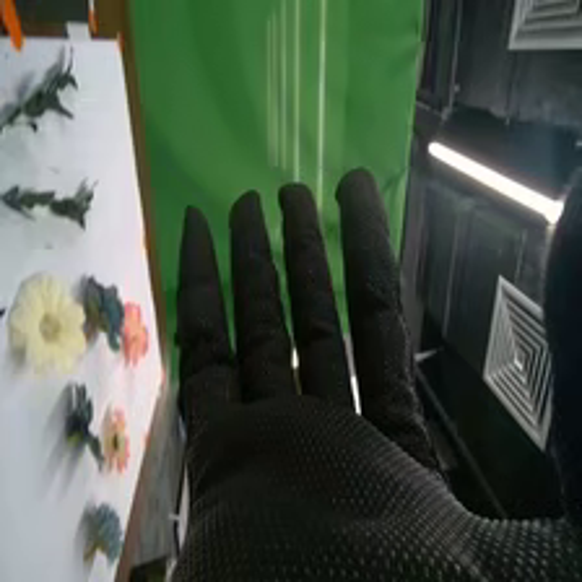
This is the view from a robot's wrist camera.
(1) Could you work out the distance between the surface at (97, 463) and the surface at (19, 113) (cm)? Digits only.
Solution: 19.5
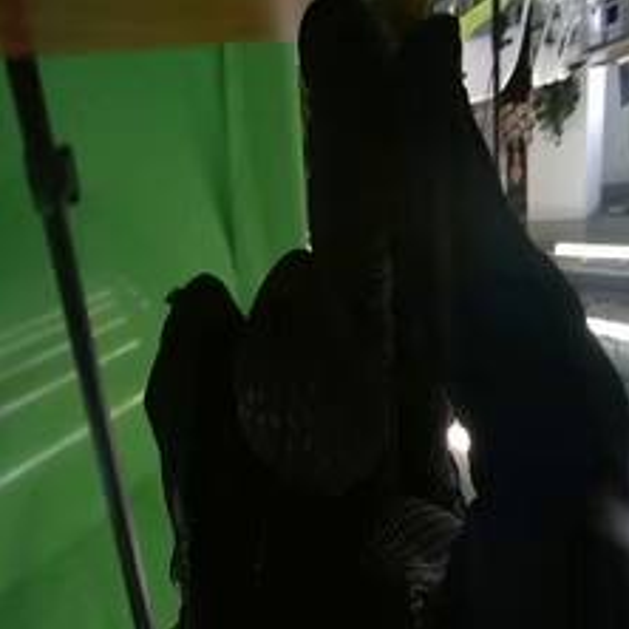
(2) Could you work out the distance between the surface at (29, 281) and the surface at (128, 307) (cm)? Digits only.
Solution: 25.5
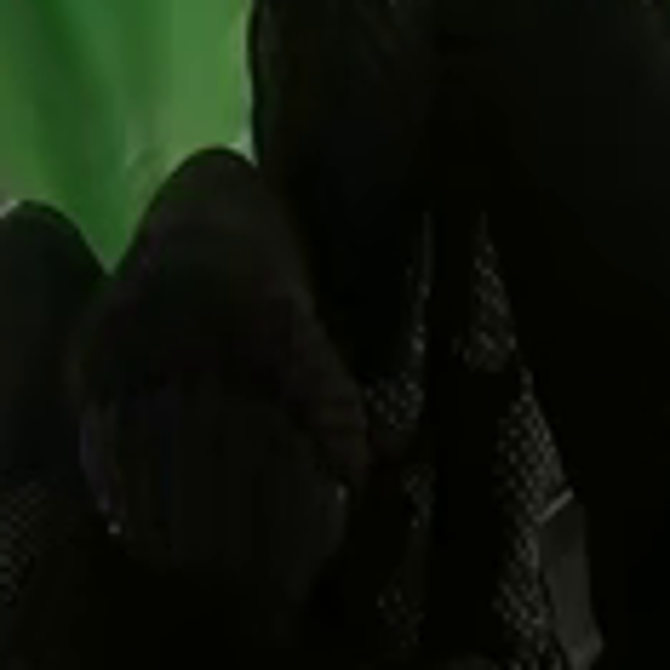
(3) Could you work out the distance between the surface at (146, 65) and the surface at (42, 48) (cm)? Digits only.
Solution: 23.2
